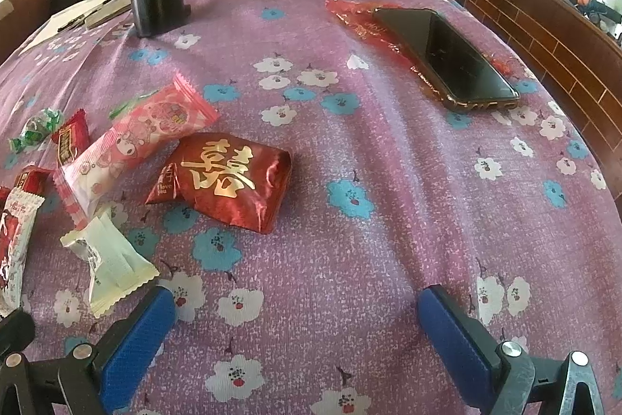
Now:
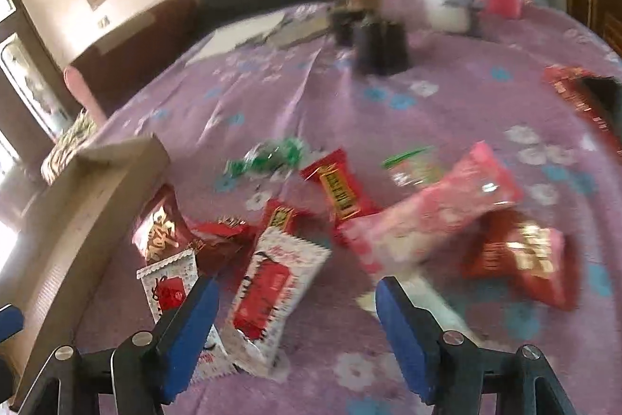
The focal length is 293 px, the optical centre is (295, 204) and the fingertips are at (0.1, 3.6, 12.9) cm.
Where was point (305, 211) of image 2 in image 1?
[47, 170]
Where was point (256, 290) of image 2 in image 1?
[1, 242]
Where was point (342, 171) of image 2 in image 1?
[75, 128]
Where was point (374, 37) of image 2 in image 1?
[151, 0]
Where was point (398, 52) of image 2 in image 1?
[173, 11]
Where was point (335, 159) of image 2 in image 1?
[75, 119]
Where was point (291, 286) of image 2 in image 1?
[18, 233]
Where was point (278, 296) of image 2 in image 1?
[10, 244]
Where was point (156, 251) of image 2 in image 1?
out of view
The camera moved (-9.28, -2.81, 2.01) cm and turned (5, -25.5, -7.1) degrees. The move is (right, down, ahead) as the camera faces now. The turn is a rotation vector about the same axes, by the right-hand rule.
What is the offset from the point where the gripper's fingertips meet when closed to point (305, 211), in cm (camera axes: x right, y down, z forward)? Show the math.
Same point in image 1: (47, 170)
Lens distortion: too large to triangulate
Estimated depth ≈ 17.6 cm
Right of the camera = (x - centre x) · depth / focal length = (305 - 295) · 17.6 / 293 = 0.6 cm
Down from the camera = (y - centre y) · depth / focal length = (211 - 204) · 17.6 / 293 = 0.4 cm
Offset = (right, down, depth) - fingertips = (0.6, 0.4, 17.6) - (0.1, 3.6, 12.9) = (0.5, -3.2, 4.7) cm
Between the fingers? no
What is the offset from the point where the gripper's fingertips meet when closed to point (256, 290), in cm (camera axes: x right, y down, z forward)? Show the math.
Same point in image 1: (1, 242)
Lens distortion: too large to triangulate
Estimated depth ≈ 14.6 cm
Right of the camera ≈ -2.0 cm
Down from the camera ≈ 4.5 cm
Offset = (right, down, depth) - fingertips = (-2.0, 4.5, 14.6) - (0.1, 3.6, 12.9) = (-2.1, 0.9, 1.7) cm
Between the fingers? maybe
